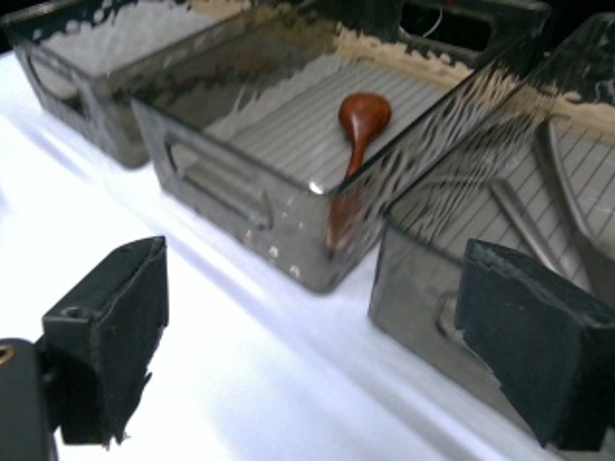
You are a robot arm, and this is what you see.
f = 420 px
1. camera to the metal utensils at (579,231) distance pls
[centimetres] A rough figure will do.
26
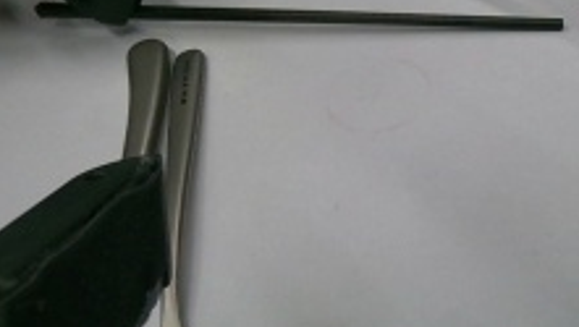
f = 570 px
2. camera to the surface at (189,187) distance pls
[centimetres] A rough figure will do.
20
